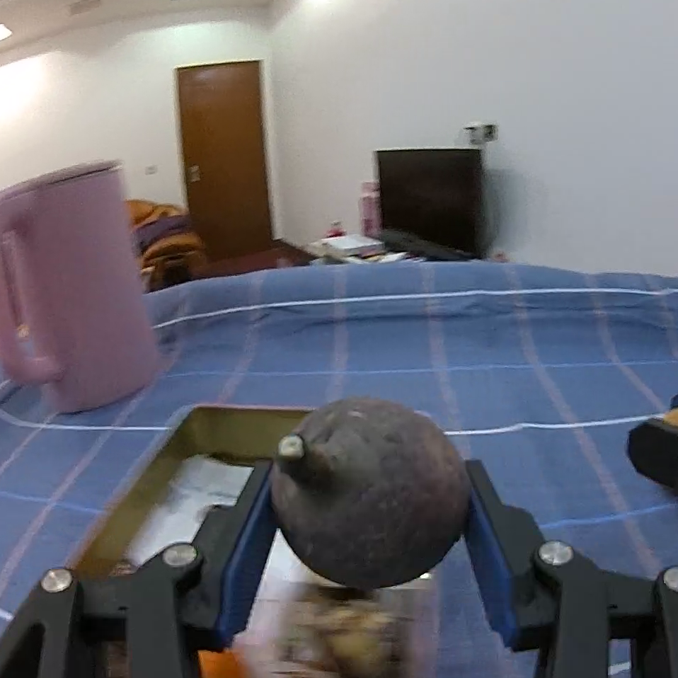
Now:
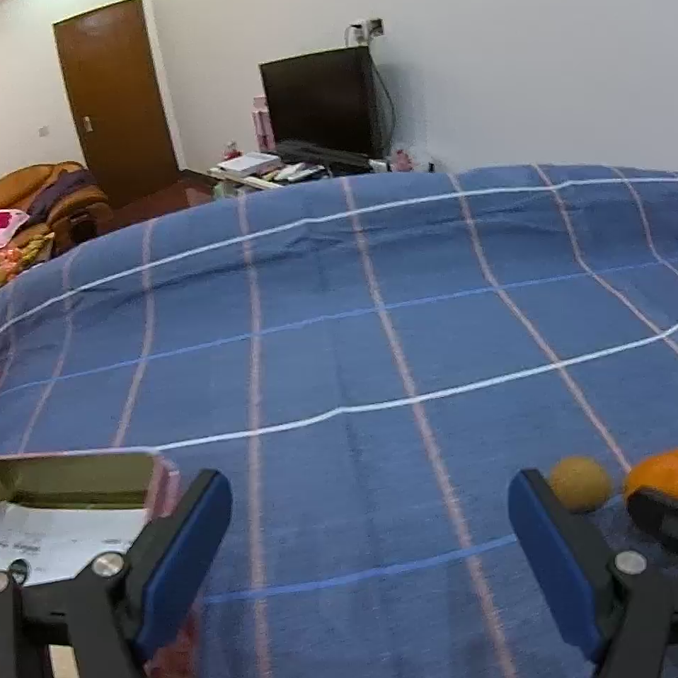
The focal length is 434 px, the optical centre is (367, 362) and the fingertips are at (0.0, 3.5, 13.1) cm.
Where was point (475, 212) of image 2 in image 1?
[602, 305]
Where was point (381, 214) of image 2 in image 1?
[535, 296]
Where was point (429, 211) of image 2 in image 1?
[570, 300]
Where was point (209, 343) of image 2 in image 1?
[398, 370]
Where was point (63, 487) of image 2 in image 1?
[264, 453]
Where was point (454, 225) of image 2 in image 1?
[586, 313]
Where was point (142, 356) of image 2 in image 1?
[335, 369]
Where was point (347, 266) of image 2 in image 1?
[508, 331]
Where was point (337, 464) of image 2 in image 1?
[528, 458]
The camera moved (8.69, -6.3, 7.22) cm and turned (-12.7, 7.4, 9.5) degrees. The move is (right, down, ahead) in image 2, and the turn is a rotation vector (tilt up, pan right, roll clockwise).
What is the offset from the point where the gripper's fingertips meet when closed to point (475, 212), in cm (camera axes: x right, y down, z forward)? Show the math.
In image 1: (602, 305)
Lens distortion: too large to triangulate
Estimated depth ~ 33.0 cm
Right of the camera ~ 8.8 cm
Down from the camera ~ -12.2 cm
From the fingertips = (right, down, depth) - fingertips = (8.8, -12.2, 33.0) - (0.0, 3.5, 13.1) = (8.8, -15.7, 19.9) cm
Between the fingers? no
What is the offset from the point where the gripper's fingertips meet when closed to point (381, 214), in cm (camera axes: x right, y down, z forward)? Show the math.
In image 1: (535, 296)
Lens distortion: too large to triangulate
Estimated depth ~ 32.9 cm
Right of the camera ~ 1.1 cm
Down from the camera ~ -11.7 cm
From the fingertips = (right, down, depth) - fingertips = (1.1, -11.7, 32.9) - (0.0, 3.5, 13.1) = (1.1, -15.2, 19.8) cm
Between the fingers? no
